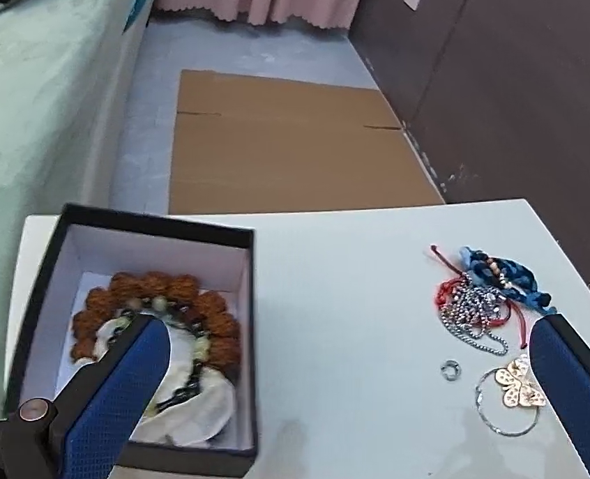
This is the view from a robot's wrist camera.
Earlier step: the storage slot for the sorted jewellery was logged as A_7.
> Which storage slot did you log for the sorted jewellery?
Slot A_7
> The spot at pixel (358, 181) is how far from the point at pixel (204, 405)?
My estimate is 0.93 m.
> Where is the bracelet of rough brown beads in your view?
It is inside the open box on the left side of the white table.
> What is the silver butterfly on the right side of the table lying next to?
The butterfly is gold-coloured, not silver; it's by a thin silvery ring.
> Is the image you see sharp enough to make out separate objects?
Yes, it is a little soft, but separate objects can be made out.
